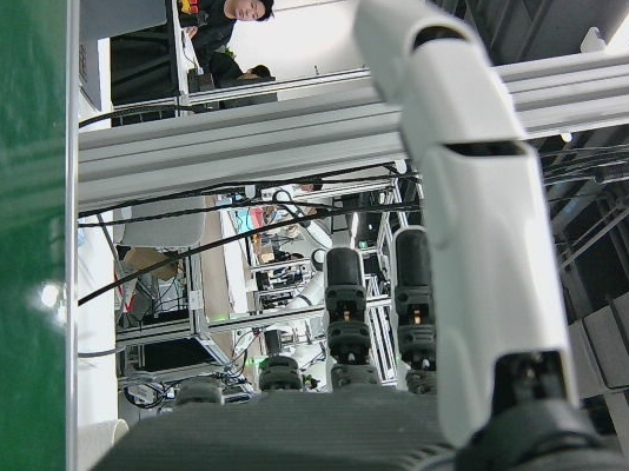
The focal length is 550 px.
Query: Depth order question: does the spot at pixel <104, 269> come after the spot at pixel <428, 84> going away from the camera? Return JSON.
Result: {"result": true}
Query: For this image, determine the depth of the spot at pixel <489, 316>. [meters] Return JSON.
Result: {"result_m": 0.079}
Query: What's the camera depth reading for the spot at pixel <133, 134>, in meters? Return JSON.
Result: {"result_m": 0.453}
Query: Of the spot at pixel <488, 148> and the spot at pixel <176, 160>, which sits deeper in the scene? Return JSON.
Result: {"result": "spot at pixel <176, 160>"}
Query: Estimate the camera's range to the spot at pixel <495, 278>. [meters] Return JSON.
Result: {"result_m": 0.080}
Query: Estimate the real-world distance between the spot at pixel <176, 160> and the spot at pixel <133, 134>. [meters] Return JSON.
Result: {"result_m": 0.045}
